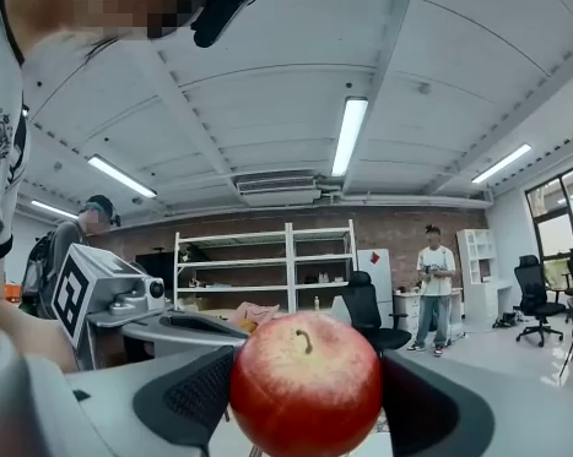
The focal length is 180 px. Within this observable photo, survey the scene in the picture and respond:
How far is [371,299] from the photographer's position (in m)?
1.78

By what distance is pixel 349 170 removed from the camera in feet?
7.98

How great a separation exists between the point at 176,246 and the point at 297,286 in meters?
1.94

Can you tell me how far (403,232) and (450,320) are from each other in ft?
5.62

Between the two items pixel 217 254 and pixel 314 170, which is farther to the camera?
pixel 217 254

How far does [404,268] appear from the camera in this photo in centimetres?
274.7

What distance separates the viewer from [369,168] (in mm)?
2630

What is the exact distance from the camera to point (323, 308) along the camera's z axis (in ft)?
8.67

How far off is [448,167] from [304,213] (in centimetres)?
255.0

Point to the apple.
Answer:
(306, 389)

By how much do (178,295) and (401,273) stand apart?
12.041 feet

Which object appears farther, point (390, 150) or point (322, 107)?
point (390, 150)

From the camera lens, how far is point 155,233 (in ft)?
11.19

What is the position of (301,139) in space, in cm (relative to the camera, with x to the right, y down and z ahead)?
(15.4, -105.8, 211.3)

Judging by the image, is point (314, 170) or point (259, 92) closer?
point (259, 92)

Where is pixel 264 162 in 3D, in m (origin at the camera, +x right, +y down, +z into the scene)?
(-0.308, -0.904, 2.516)

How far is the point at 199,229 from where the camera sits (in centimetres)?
330.1

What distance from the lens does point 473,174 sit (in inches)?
89.22
